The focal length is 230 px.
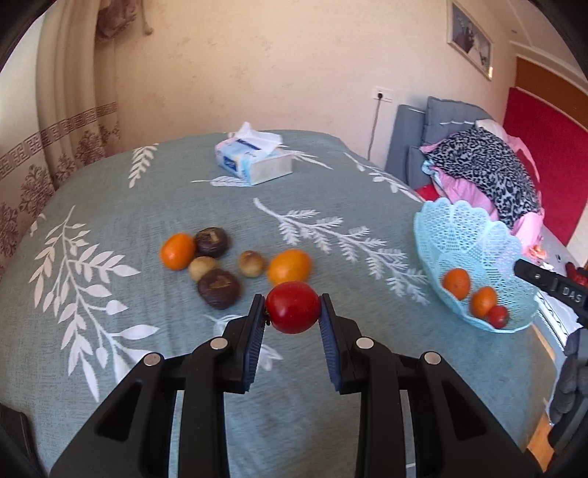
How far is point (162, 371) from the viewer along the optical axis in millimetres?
62

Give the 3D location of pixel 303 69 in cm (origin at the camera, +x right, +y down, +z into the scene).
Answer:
(6.3, -90.8, 93.1)

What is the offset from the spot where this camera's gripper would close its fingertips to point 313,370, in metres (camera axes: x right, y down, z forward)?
(0.018, 0.068, 0.030)

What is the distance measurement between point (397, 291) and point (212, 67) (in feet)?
3.729

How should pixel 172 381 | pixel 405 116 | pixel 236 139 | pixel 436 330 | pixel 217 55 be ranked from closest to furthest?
pixel 172 381, pixel 436 330, pixel 236 139, pixel 217 55, pixel 405 116

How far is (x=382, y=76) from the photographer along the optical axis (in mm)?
1077

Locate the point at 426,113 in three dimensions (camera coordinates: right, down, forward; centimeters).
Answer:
(93.8, -89.5, 117.1)

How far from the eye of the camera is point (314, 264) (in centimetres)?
24.9

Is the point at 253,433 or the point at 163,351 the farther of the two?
the point at 163,351

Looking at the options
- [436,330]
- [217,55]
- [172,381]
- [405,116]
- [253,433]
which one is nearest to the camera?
[172,381]

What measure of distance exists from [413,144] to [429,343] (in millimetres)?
1583

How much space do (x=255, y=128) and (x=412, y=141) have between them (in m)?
1.081

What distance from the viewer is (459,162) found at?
111.0cm

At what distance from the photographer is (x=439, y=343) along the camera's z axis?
0.175m

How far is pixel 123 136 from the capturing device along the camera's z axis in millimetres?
785

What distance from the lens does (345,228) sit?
304mm

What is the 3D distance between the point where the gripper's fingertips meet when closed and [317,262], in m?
0.125

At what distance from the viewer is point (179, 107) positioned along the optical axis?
2.746ft

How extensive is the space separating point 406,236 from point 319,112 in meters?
1.104

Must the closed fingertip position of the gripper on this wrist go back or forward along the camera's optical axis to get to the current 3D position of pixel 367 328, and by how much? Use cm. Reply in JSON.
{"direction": "forward", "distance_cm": 6.2}

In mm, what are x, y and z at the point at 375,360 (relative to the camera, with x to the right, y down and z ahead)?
(29, 41, 68)

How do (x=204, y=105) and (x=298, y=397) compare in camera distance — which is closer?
(x=298, y=397)

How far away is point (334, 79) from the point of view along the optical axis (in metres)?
1.023

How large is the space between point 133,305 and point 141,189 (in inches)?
9.55

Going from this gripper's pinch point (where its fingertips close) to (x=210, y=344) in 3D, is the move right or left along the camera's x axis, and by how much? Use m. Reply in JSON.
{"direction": "left", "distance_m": 0.031}

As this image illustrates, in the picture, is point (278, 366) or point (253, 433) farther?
point (278, 366)

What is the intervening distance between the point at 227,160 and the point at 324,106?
101.3 cm
